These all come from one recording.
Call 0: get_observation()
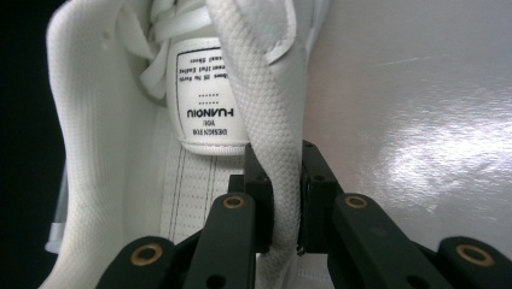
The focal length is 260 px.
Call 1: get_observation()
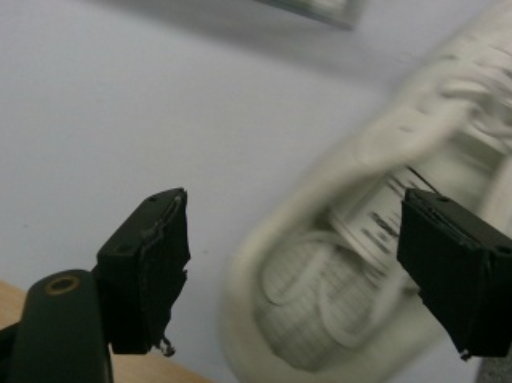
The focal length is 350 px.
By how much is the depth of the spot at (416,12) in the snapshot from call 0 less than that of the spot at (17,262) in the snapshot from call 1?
69 mm

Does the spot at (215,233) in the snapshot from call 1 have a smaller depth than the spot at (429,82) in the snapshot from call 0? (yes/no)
No

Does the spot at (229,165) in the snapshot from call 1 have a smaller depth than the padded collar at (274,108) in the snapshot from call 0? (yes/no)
No

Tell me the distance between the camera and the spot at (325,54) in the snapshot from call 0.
200 mm

